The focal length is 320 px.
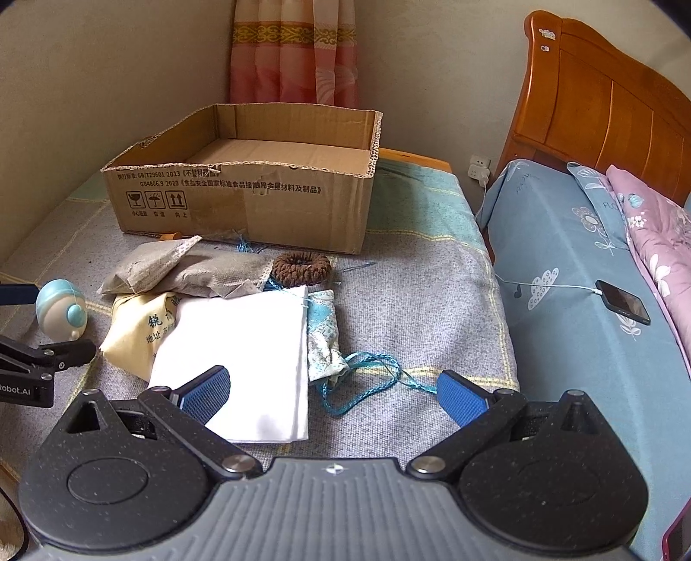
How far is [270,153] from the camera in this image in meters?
0.396

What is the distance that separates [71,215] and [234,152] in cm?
24.1

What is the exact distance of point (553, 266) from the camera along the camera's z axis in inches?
23.95

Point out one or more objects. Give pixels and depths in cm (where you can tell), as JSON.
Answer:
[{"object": "blue-and-white squishy toy", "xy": [61, 311], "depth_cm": 15.9}, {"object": "brown ring", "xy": [301, 268]}, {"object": "open cardboard box", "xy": [242, 194], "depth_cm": 23.8}, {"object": "white cloth", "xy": [242, 358], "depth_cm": 18.1}, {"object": "yellow cloth", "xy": [138, 328], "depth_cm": 17.7}]

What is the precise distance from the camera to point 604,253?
567 millimetres

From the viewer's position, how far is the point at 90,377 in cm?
17.4

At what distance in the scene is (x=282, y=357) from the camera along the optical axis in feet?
0.583

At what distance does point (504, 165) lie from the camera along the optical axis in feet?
3.231

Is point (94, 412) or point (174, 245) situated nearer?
point (94, 412)

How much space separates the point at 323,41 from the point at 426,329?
82.4 cm

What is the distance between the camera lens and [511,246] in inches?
33.28

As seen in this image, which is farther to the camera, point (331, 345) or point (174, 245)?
point (174, 245)

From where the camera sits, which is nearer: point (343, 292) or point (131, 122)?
point (343, 292)

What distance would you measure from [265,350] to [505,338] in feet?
0.605

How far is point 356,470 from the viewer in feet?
0.183

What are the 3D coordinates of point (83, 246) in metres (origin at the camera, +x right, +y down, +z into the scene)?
(-0.273, -0.054, 0.267)

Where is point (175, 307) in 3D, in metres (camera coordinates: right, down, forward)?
(-0.116, 0.008, 0.213)
